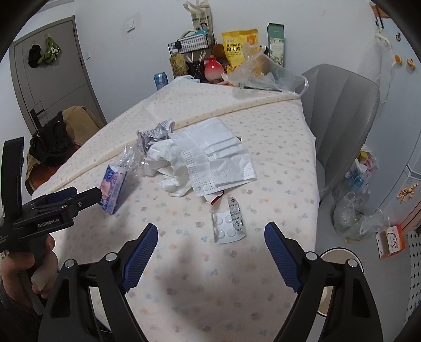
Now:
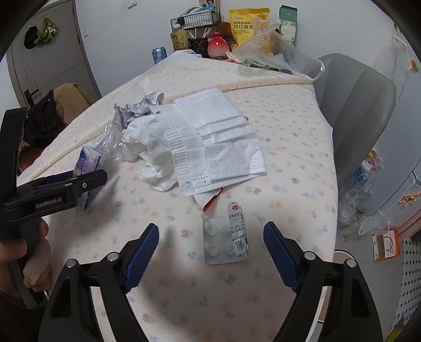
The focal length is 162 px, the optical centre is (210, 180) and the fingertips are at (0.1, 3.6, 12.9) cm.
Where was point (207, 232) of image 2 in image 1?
[215, 221]
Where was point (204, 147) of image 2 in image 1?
[209, 161]
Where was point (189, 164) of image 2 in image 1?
[199, 174]
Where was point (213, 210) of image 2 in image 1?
[218, 206]
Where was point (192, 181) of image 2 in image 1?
[202, 186]
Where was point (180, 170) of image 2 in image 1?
[193, 178]
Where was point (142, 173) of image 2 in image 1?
[163, 183]
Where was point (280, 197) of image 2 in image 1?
[268, 195]
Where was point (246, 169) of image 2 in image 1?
[241, 176]
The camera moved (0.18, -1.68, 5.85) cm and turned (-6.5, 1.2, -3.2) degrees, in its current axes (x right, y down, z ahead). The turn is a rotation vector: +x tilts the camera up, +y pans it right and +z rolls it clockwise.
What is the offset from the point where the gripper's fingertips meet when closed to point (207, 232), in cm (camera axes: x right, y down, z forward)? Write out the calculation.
In image 1: (215, 221)
Lens distortion: small
With the camera's turn undone = (215, 221) rotated by (6.5, -1.2, 3.2) degrees = (210, 202)
Disparity in y = 202 - 232 = -30 px
Pixels from centre = 202 - 180 = 22 px
Depth = (focal length * move down - pixels from centre * move ahead) / disparity = (162 * (-1.68) - 22 * 5.85) / (-30) = (-272.16 - 128.7) / (-30) = -400.86 / (-30) = 13.4 cm
Right of the camera = (x - centre x) * depth / focal length = (207 - 210) * 13.4 / 162 = -0.2 cm
Down from the camera = (y - centre y) * depth / focal length = (232 - 180) * 13.4 / 162 = 4.3 cm
Offset = (right, down, depth) - fingertips = (-0.2, 4.3, 13.4) - (0.1, 3.6, 12.9) = (-0.3, 0.7, 0.5) cm
Between the fingers? yes
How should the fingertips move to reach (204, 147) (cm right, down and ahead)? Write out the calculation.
In image 1: (209, 161)
Lens distortion: small
With the camera's turn undone = (209, 161) rotated by (6.5, -1.2, 3.2) degrees = (207, 142)
Disparity in y = 142 - 147 = -5 px, too small to triangulate
Estimated depth: about 14.2 cm
Right of the camera = (x - centre x) * depth / focal length = (204 - 210) * 14.2 / 162 = -0.5 cm
Down from the camera = (y - centre y) * depth / focal length = (147 - 180) * 14.2 / 162 = -2.9 cm
Offset = (right, down, depth) - fingertips = (-0.5, -2.9, 14.2) - (0.1, 3.6, 12.9) = (-0.6, -6.5, 1.3) cm
Between the fingers? no
